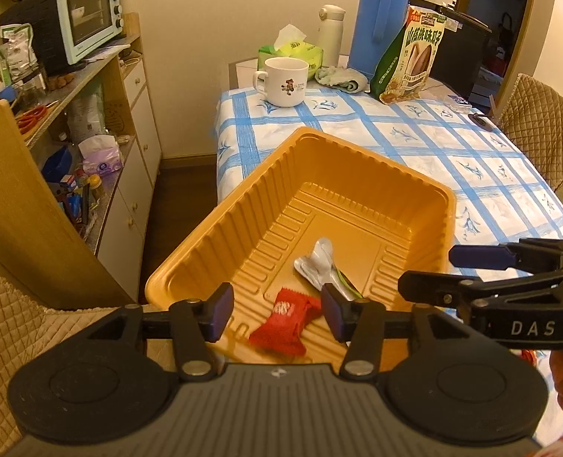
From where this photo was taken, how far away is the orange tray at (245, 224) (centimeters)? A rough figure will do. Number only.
27

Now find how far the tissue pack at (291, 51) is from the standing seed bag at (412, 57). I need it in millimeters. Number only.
275

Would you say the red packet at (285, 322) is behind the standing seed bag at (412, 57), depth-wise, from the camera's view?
No

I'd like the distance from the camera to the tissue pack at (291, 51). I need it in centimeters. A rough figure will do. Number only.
53

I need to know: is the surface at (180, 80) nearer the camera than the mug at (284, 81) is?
No

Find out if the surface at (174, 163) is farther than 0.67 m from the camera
Yes

